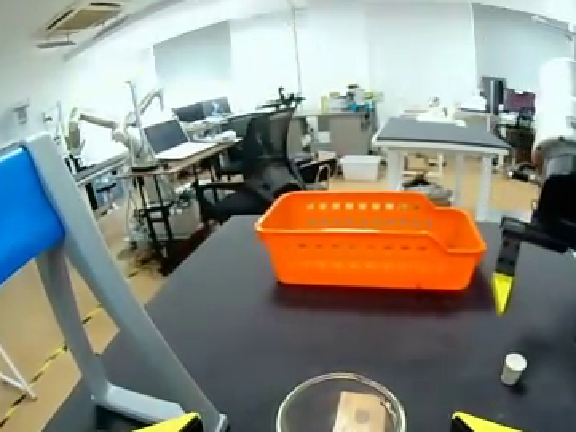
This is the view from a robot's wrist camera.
1. Range to the spot at (x=144, y=263)? Answer in metres. Tell me briefly.
Looks like 2.45 m.
2. From this vantage point, how far off is the spot at (x=527, y=37)? Answer in metres. Tell me briefly.
Approximately 3.67 m.
3. Estimate the distance that separates the spot at (x=94, y=82) and the spot at (x=144, y=263). Answer in metres. Answer in a sentence.
My estimate is 3.99 m.
4. Let me know whether the spot at (x=205, y=380) is farther from the camera than 0.1 m.
Yes
